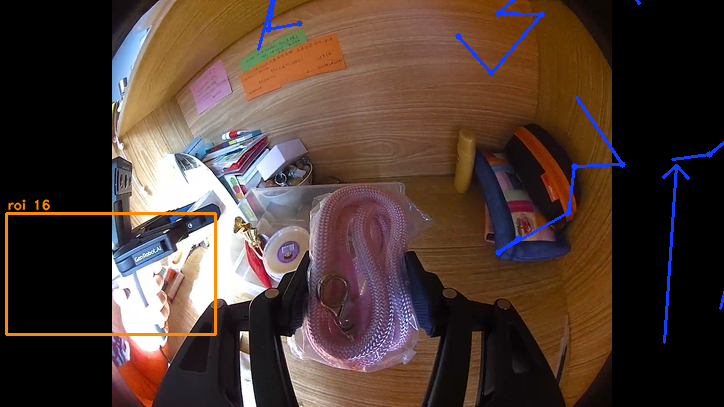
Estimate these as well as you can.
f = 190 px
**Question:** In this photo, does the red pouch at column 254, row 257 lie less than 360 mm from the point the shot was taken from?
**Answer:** Yes

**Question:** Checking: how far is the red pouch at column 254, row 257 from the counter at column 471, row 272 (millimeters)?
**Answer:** 282

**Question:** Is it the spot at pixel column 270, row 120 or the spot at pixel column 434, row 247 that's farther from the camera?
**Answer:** spot at pixel column 270, row 120

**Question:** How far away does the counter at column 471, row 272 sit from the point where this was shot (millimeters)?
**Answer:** 201

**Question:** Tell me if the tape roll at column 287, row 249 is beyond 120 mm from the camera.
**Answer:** Yes

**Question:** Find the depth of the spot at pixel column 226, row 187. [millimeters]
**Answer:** 319

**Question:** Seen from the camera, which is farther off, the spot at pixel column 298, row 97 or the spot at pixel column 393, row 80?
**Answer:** spot at pixel column 298, row 97

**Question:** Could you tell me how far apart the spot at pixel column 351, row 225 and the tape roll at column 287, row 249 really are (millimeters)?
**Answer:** 121

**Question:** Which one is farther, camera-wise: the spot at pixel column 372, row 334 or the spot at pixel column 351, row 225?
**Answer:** spot at pixel column 351, row 225

